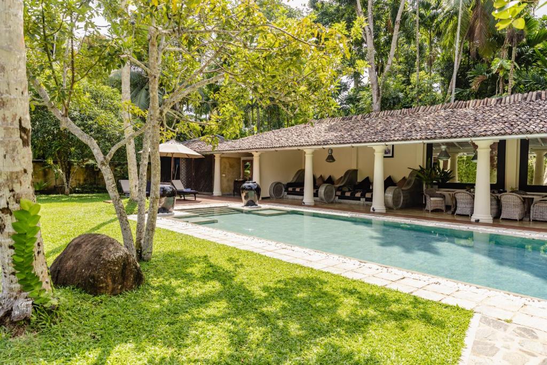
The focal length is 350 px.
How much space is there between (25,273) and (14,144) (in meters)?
1.20

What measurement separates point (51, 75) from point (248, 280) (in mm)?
4347

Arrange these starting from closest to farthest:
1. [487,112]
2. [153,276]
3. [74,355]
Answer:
[74,355]
[153,276]
[487,112]

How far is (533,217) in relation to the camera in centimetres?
1101

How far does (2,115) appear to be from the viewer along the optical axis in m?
3.15

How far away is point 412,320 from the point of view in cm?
387

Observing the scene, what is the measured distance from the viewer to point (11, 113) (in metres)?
3.19

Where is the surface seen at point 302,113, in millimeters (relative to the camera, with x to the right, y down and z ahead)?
(672, -1590, 8156)

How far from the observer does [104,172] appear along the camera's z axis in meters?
5.00

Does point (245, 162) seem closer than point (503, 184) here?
No

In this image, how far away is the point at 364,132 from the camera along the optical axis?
14.0m

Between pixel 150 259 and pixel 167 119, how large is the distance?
2034 cm

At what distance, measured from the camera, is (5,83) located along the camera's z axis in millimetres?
3156

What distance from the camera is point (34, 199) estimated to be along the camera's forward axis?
3.46 metres

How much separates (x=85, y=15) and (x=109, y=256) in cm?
343

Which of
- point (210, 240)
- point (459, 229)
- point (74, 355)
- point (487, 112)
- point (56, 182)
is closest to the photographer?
point (74, 355)

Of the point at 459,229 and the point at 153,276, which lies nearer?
the point at 153,276

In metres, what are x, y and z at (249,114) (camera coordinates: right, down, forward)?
(-2.13, -6.12, 31.66)

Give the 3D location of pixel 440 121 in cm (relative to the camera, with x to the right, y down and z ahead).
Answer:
(594, -218, 1255)

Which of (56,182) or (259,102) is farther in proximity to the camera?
(56,182)

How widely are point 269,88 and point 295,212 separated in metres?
7.91

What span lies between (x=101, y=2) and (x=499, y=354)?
6857 mm

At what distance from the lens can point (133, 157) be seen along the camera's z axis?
14.3 m
